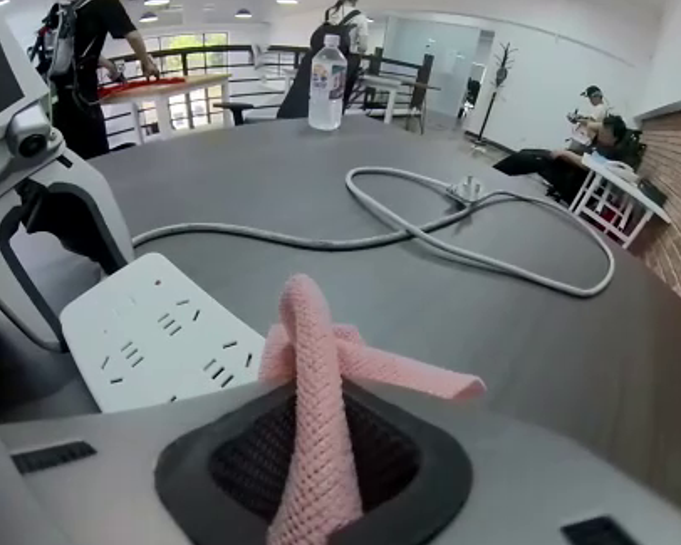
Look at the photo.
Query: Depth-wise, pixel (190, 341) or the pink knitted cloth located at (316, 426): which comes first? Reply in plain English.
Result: Going with the pink knitted cloth located at (316, 426).
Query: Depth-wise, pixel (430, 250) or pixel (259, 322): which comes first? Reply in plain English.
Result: Going with pixel (259, 322).
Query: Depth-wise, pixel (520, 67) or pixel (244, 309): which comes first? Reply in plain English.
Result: Going with pixel (244, 309).
